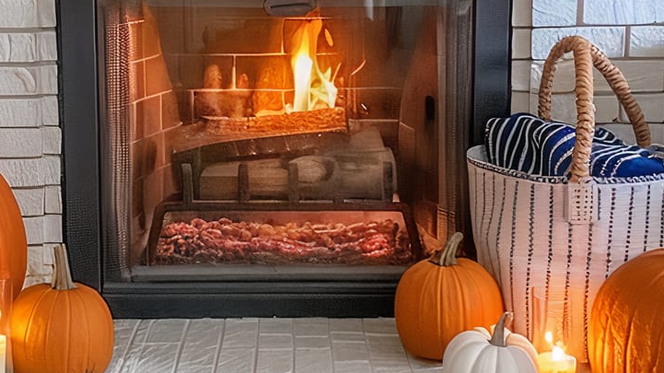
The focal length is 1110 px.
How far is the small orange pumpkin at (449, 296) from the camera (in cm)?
223.8
